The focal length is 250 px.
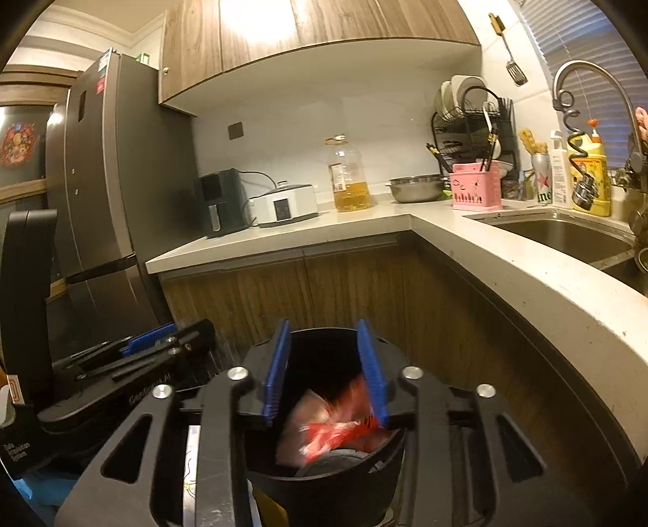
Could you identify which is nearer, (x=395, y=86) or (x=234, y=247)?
(x=234, y=247)

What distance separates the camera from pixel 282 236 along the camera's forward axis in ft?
2.433

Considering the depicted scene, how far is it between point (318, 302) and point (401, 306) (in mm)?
271

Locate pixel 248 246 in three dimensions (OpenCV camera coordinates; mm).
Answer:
(-234, -61, 761)

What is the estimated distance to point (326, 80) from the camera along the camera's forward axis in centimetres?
105.8

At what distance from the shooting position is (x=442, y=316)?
56.0 cm

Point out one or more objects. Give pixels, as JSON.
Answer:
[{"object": "red printed plastic bag", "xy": [332, 430]}, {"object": "fridge", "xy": [100, 182]}, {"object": "sink", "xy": [566, 239]}]

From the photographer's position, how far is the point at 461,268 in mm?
423

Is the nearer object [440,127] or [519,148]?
[519,148]

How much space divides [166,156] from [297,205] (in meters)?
0.720

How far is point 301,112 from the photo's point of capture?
1.127 metres

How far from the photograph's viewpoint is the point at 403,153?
114.9 centimetres

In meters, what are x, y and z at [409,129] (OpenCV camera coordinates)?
(0.451, -0.708, 1.104)

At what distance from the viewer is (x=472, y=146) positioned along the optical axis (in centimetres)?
76.0

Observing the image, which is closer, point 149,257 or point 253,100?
point 149,257

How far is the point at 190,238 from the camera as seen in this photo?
1136 mm

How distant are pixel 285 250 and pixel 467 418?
731 mm

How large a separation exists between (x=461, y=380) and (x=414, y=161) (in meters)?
1.080
